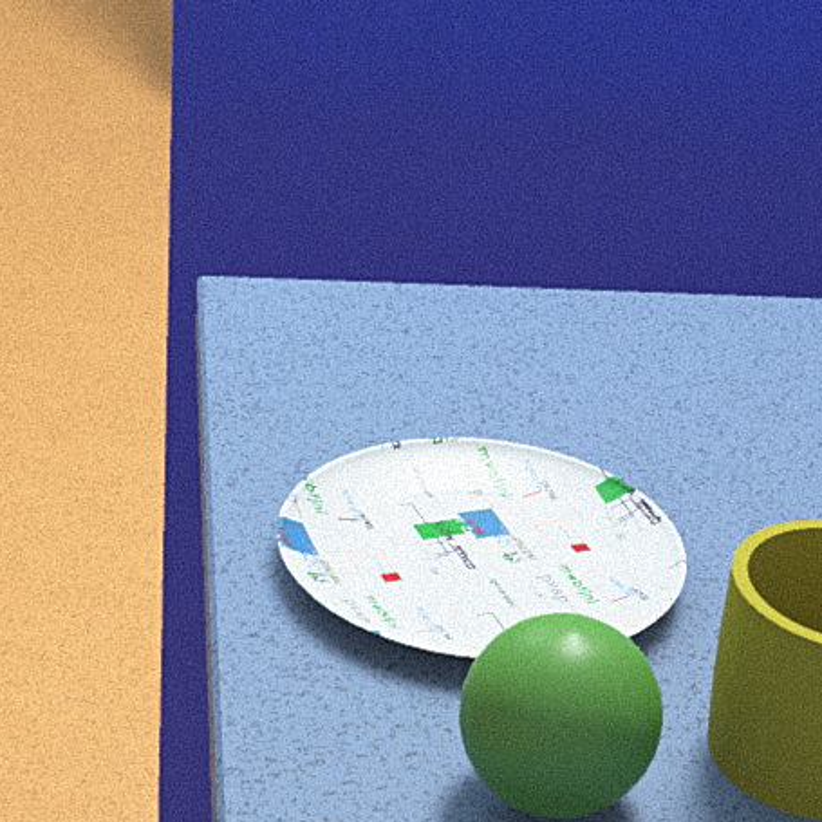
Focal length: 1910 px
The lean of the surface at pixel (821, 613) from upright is 2°.
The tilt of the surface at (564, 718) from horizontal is 54°.
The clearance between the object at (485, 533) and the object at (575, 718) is 1.0 in.
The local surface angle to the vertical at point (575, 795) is 13°.
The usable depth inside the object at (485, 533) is 0.3 in.
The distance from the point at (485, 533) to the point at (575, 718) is 6.4 in.
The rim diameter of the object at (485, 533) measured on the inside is 5.2 in.
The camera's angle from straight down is 62°.
